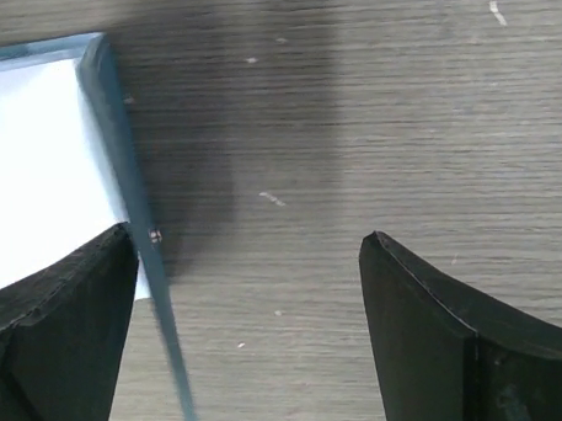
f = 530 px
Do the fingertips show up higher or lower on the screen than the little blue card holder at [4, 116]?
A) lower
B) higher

A

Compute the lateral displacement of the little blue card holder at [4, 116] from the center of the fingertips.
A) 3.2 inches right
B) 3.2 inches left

B

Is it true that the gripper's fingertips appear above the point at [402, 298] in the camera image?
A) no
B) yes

B

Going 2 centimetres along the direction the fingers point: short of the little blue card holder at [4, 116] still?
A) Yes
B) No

A

